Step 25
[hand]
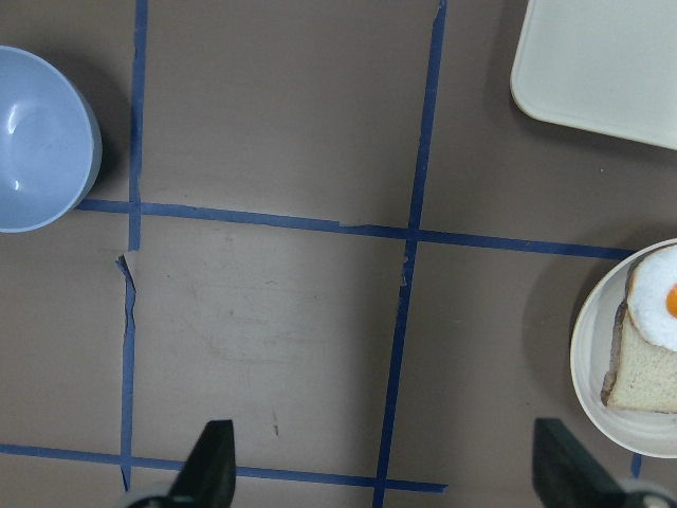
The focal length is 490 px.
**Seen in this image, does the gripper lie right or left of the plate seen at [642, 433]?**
Left.

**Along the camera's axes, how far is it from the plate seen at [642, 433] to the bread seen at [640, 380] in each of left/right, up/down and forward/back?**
Left by 1.1 cm, up by 5.2 cm, back by 1.4 cm.

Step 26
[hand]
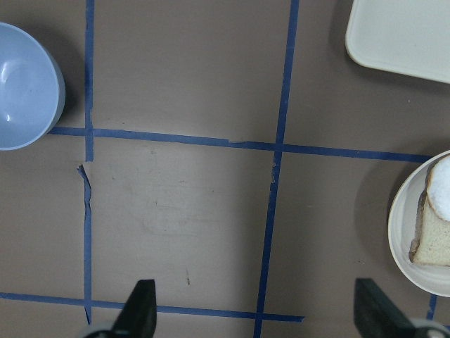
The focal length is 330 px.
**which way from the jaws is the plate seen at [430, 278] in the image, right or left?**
Right.

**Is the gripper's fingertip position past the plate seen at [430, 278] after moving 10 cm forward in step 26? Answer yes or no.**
No.

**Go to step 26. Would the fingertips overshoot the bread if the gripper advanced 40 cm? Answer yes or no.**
Yes.

